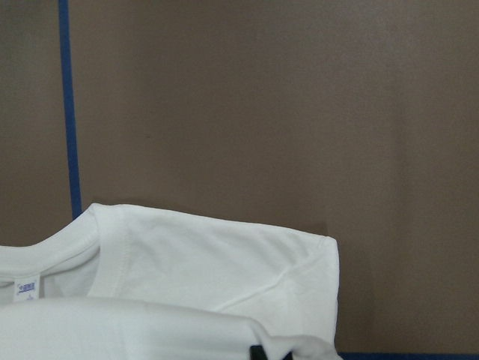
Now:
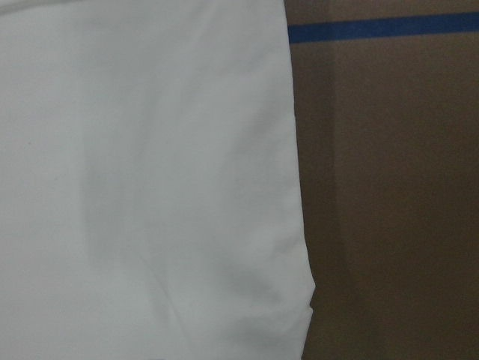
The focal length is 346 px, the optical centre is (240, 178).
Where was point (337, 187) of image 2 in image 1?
out of view
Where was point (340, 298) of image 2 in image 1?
out of view
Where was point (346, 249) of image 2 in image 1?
out of view
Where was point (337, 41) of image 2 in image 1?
out of view
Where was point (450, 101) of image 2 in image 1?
out of view
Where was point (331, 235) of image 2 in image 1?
out of view
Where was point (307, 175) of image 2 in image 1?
out of view
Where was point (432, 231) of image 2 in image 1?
out of view
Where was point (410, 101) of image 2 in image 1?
out of view
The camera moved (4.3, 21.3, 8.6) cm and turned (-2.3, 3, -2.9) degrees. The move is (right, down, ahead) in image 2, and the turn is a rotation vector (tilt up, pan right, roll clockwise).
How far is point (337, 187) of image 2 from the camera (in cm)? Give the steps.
In image 1: out of view, so can't triangulate
Depth ≈ 18.8 cm
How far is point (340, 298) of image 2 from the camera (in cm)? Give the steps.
In image 1: out of view, so can't triangulate
Depth ≈ 19.0 cm
